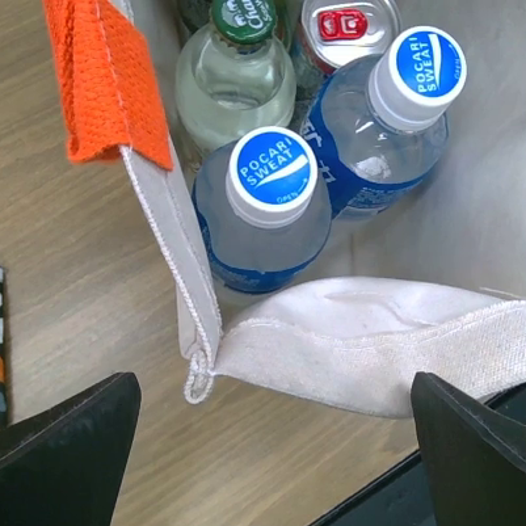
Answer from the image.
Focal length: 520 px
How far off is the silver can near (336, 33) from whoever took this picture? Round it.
Looks like 25 cm.
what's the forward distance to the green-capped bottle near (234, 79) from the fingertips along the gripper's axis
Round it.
15 cm more.
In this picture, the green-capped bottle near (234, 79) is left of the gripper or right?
Confirmed: left.
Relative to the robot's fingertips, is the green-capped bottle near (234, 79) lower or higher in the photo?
The green-capped bottle near (234, 79) is higher in the photo.
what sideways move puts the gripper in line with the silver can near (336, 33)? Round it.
Something like 3 cm right.
